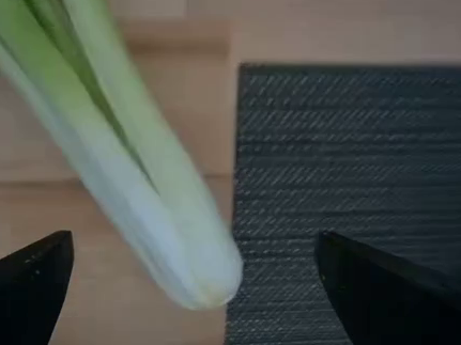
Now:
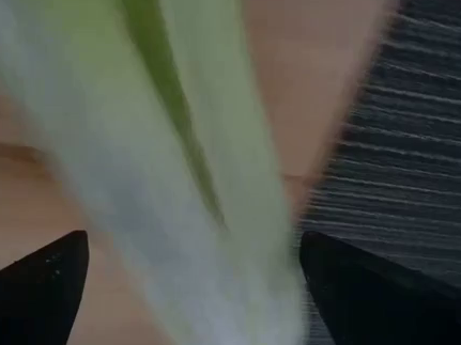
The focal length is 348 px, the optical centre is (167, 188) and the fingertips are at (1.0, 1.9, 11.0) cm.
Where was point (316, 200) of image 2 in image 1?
[240, 186]
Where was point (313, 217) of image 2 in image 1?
[243, 199]
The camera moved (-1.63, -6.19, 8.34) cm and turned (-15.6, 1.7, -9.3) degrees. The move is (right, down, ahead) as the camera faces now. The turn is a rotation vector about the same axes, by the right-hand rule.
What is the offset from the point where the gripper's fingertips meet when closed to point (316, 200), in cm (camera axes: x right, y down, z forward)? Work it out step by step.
In image 1: (240, 186)
Lens distortion: small
Without the rotation = (240, 186) rotated by (15.6, -1.7, 9.3) degrees = (239, 101)
Parallax in y = 101 - 200 = -99 px
Pixels from centre = 101 - 188 = -87 px
Depth = (focal length × move down - pixels from centre × move ahead) / parallax = (348 × (-6.19) - (-87) × 8.34) / (-99) = (-2154.12 - (-725.58)) / (-99) = -1428.54 / (-99) = 14.4 cm
Right of the camera = (x - centre x) × depth / focal length = (316 - 167) × 14.4 / 348 = 6.2 cm
Down from the camera = (y - centre y) × depth / focal length = (200 - 188) × 14.4 / 348 = 0.5 cm
From the fingertips = (right, down, depth) - fingertips = (6.2, 0.5, 14.4) - (1.0, 1.9, 11.0) = (5.2, -1.4, 3.4) cm
Would the fingertips close on that exact spot? no
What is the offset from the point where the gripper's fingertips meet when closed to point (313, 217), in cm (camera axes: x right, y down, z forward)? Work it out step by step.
In image 1: (243, 199)
Lens distortion: small
Without the rotation = (243, 199) rotated by (15.6, -1.7, 9.3) degrees = (239, 115)
Parallax in y = 115 - 217 = -102 px
Pixels from centre = 115 - 188 = -73 px
Depth = (focal length × move down - pixels from centre × move ahead) / parallax = (348 × (-6.19) - (-73) × 8.34) / (-102) = (-2154.12 - (-608.82)) / (-102) = -1545.3 / (-102) = 15.2 cm
Right of the camera = (x - centre x) × depth / focal length = (313 - 167) × 15.2 / 348 = 6.4 cm
Down from the camera = (y - centre y) × depth / focal length = (217 - 188) × 15.2 / 348 = 1.3 cm
From the fingertips = (right, down, depth) - fingertips = (6.4, 1.3, 15.2) - (1.0, 1.9, 11.0) = (5.4, -0.6, 4.2) cm
Would the fingertips close on that exact spot? no
